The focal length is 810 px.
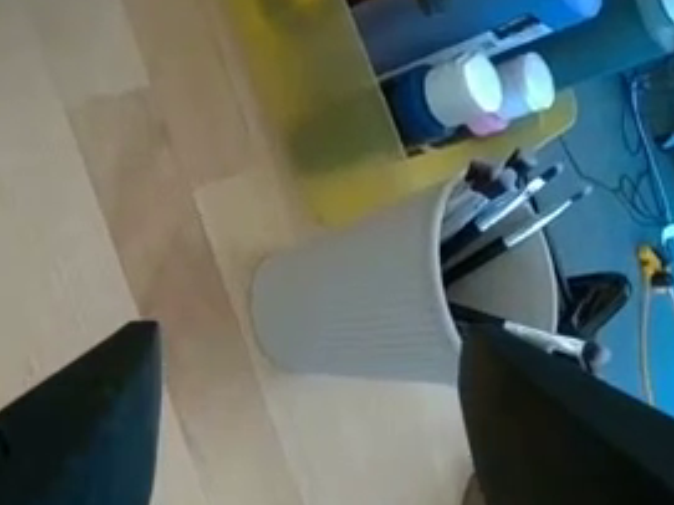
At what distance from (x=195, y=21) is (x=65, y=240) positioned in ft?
0.423

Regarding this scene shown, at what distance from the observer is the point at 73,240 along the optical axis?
29.7cm

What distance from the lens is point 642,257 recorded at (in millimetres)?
2854

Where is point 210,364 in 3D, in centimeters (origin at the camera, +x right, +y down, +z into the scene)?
(-5.4, 4.6, 33.6)

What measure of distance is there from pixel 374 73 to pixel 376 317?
109mm

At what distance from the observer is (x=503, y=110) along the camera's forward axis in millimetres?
384

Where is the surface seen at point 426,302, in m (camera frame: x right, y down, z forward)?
(0.030, 0.017, 0.286)

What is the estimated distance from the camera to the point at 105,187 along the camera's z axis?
0.312 metres

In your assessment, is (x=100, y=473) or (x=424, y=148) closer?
(x=100, y=473)

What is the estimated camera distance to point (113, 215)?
0.313 m

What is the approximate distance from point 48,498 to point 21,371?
231 millimetres

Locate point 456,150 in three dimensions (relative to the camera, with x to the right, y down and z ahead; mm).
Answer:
(58, -51, 411)

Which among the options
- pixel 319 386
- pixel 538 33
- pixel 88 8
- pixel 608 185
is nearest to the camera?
pixel 88 8

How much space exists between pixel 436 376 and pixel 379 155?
105mm

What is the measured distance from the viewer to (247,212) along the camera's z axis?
36.8cm

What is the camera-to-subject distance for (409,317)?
0.293 meters

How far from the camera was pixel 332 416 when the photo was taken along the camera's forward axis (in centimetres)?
38.6

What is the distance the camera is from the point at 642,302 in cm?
273.9

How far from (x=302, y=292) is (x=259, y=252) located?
0.043 metres

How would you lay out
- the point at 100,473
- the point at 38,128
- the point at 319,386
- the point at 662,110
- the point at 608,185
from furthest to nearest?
1. the point at 662,110
2. the point at 608,185
3. the point at 319,386
4. the point at 38,128
5. the point at 100,473

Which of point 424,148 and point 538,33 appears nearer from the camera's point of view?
point 538,33

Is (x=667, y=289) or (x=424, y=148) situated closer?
(x=424, y=148)
